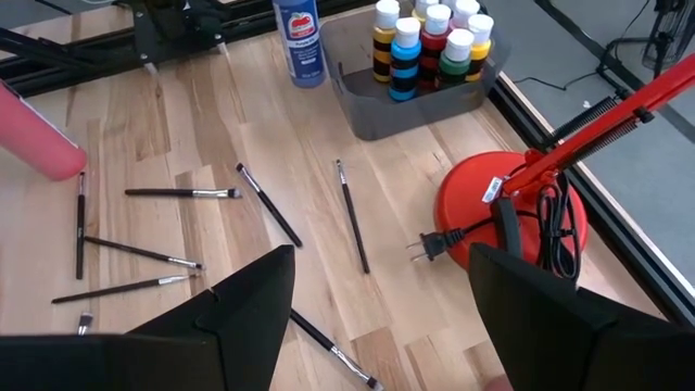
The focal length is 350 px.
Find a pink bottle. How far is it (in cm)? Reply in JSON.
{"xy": [33, 139], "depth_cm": 37.1}
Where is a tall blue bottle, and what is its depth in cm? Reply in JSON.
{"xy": [295, 39], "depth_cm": 41.6}
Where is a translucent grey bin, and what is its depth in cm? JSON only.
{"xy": [380, 117], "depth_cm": 39.7}
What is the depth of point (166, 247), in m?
0.373
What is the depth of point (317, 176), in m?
0.411
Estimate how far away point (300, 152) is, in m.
0.429
